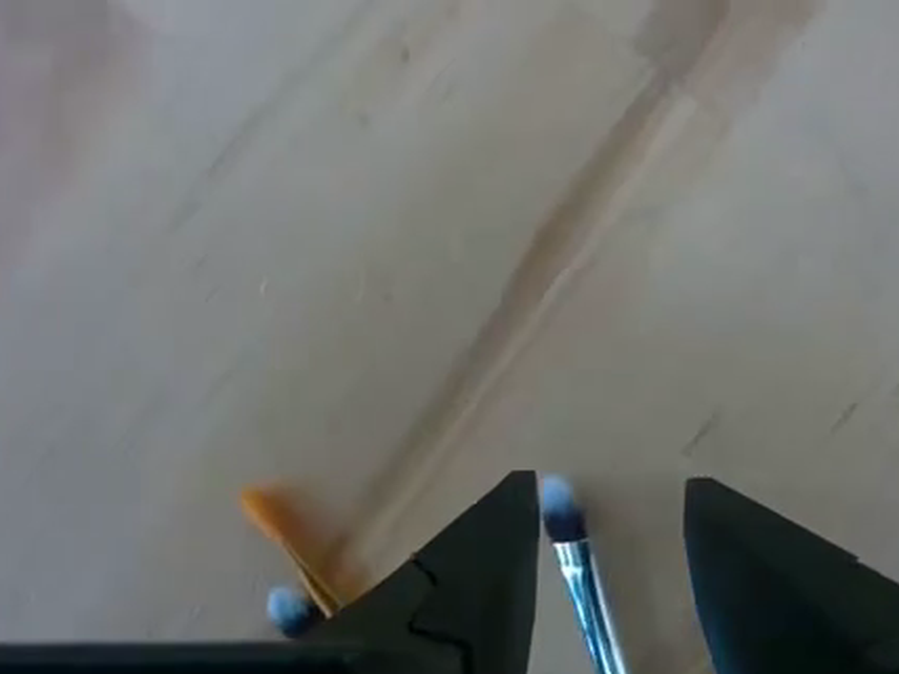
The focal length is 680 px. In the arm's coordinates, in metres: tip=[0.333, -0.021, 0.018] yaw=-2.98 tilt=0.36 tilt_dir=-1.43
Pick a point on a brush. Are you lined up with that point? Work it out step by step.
Brush: at (566, 521)
Going straight down, the gripper lands at: (607, 493)
Offset right in the image ≈ -0.007 m
Offset up in the image ≈ -0.005 m
Image right, in the arm's axes = (cos(yaw), sin(yaw)) = (cos(-2.98), sin(-2.98)) = (-0.987, -0.161)
Image up, in the arm's axes = (-sin(yaw), cos(yaw)) = (0.161, -0.987)
Move = offset right × image right + offset up × image up = -0.007 × (-0.987, -0.161) + (-0.005) × (0.161, -0.987) = (0.006, 0.006) m
New position = tip + move = (0.333, -0.021) + (0.006, 0.006) = (0.339, -0.015) m
Length of the move = √(0.006² + 0.006²) = 0.008 m
Lined up (within 0.02 m)? 0.008 < 0.02, so yes
